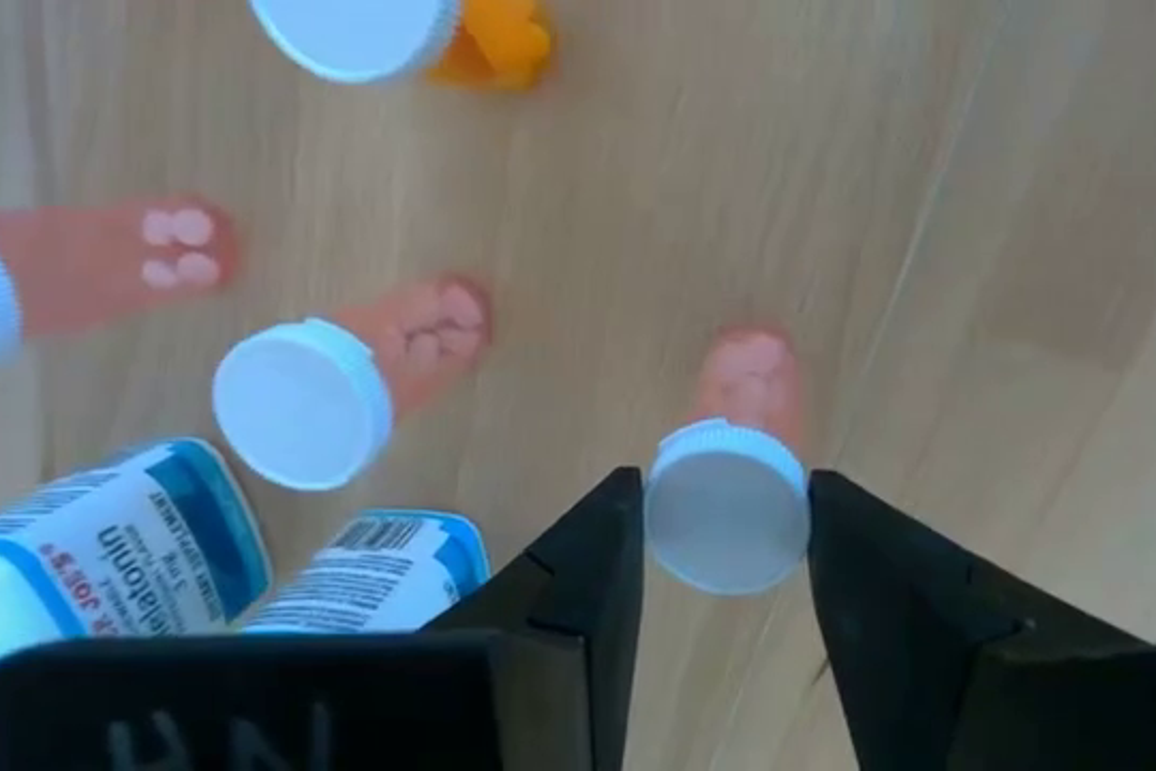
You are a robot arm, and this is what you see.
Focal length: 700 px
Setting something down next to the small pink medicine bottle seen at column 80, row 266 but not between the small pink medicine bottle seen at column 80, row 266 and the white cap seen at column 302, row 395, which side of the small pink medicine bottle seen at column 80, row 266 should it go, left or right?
Left.
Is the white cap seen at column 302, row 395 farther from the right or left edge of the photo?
Right.
